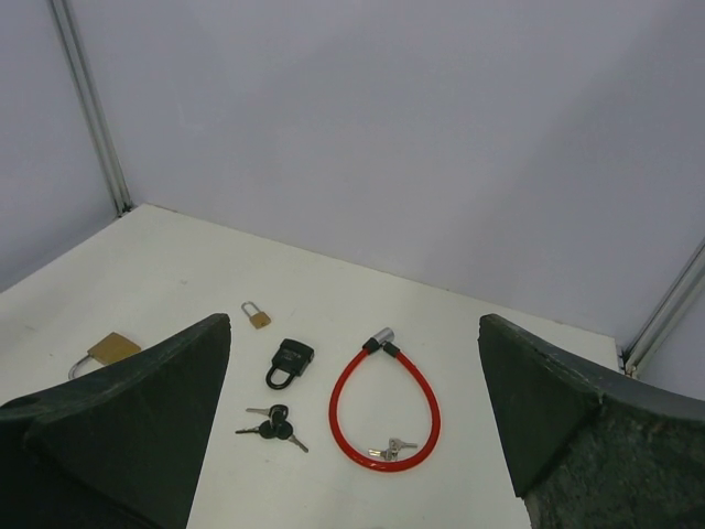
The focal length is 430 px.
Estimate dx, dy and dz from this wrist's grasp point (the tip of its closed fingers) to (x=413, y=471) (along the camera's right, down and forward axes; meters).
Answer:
(0.079, 0.257, 0.438)

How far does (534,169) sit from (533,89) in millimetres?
122

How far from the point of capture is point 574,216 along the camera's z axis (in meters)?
0.706

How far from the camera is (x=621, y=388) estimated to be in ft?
0.267

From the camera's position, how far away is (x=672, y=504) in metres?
0.062

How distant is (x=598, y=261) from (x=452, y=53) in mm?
424

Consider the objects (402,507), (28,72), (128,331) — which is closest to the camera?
(402,507)

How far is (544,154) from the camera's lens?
666 mm

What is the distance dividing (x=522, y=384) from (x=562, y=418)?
2.1 cm

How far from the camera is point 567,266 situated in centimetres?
76.2

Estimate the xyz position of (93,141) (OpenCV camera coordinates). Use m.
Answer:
(-0.593, -0.288, 0.962)

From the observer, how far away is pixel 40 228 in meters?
0.902

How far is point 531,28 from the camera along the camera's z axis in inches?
22.68

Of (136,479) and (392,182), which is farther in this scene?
(392,182)

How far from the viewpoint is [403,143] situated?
739 millimetres

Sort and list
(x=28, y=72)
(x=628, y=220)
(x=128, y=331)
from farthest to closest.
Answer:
(x=28, y=72), (x=128, y=331), (x=628, y=220)

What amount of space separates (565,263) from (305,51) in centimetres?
57.5

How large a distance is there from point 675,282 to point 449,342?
0.382m

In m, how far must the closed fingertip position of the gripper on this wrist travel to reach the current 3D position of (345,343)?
0.619

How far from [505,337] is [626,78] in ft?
2.015

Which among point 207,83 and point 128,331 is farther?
point 207,83

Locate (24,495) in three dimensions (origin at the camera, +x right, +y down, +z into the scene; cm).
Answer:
(-4.7, 3.2, 6.1)

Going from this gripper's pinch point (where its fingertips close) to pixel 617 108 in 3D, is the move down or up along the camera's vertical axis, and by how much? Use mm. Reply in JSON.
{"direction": "up", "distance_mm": 243}

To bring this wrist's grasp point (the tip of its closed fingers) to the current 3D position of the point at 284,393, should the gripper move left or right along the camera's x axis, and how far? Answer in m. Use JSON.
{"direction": "left", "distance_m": 0.111}

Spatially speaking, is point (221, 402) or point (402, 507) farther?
point (221, 402)

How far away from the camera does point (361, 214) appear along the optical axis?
2.809 ft

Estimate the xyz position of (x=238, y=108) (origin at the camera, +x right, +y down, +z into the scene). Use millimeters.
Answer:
(-223, -305, 813)
